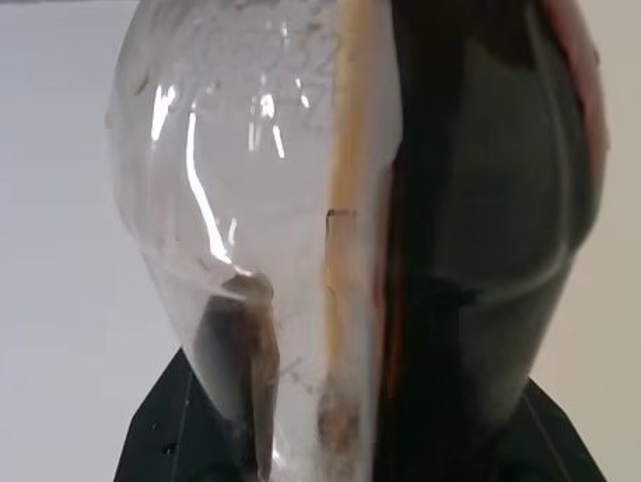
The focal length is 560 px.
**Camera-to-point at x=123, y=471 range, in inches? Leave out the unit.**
2.4

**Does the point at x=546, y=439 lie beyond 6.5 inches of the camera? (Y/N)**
N

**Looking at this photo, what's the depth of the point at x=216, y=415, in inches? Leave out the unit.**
2.6

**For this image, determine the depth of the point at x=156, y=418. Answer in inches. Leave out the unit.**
2.6

